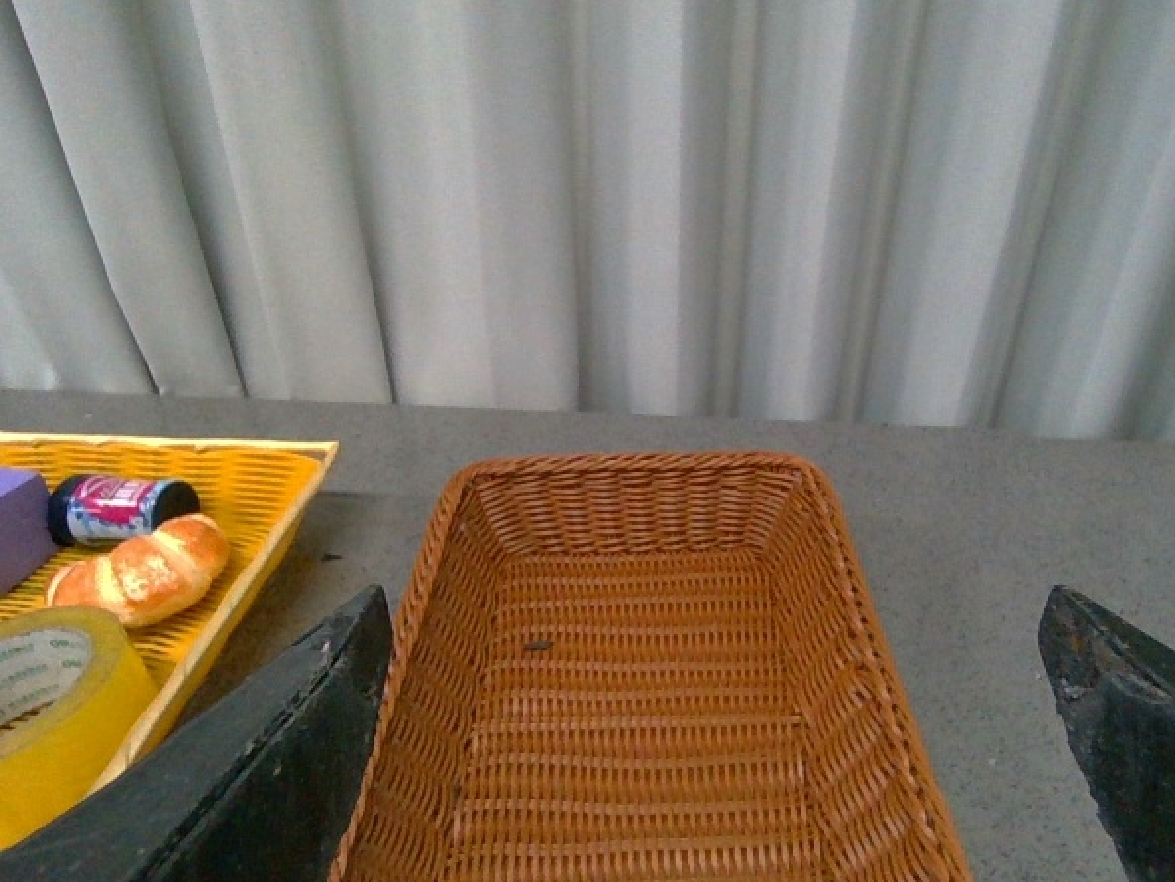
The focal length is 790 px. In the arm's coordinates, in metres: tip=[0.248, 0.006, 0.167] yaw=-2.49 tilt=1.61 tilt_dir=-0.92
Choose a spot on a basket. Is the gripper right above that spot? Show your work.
Basket: at (635, 696)
Going straight down, the gripper lands: below the image
Offset right in the image ≈ -0.016 m
Offset up in the image ≈ 0.225 m
Image right, in the arm's axes = (cos(yaw), sin(yaw)) = (cos(-2.49), sin(-2.49)) = (-0.795, -0.606)
Image up, in the arm's axes = (-sin(yaw), cos(yaw)) = (0.606, -0.795)
Move = offset right * image right + offset up * image up = -0.016 * (-0.795, -0.606) + 0.225 * (0.606, -0.795) = (0.149, -0.169) m
Target = tip + move = (0.248, 0.006) + (0.149, -0.169) = (0.397, -0.163) m
Distance to move = sqrt(0.149^2 + (-0.169)^2) = 0.225 m
Lined up (within 0.02 m)? 0.225 >= 0.02, so no
